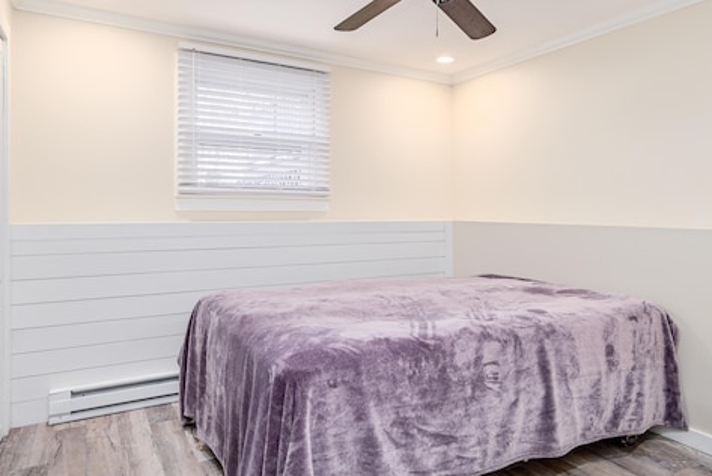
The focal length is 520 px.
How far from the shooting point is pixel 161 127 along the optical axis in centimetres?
333

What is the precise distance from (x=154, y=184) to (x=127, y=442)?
1.49m

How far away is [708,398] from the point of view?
2577 mm

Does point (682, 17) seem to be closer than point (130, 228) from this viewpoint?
Yes

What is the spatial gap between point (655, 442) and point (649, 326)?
0.63 m

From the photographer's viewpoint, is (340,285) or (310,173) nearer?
(340,285)

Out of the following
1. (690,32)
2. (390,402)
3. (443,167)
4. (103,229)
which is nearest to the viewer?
(390,402)

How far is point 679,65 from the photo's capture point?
8.83 ft

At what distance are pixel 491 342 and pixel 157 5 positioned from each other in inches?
102

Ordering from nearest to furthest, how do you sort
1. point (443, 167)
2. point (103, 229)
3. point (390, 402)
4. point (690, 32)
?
point (390, 402) → point (690, 32) → point (103, 229) → point (443, 167)

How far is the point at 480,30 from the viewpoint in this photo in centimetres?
245

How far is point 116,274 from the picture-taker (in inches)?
125

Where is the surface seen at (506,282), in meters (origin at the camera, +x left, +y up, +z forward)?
(-0.99, -0.29, 3.36)

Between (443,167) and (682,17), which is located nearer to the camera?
(682,17)

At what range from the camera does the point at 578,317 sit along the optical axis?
2.44 meters

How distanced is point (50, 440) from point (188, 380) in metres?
0.73

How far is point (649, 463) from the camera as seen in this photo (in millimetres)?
2464

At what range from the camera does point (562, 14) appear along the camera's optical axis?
295cm

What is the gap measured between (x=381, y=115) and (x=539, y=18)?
1457 mm

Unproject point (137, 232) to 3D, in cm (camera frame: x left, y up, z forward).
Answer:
(131, 4, 320)

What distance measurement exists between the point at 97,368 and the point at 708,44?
3832 millimetres

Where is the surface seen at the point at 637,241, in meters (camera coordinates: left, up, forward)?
(-1.61, -0.02, 2.87)

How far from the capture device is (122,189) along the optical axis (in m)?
3.24
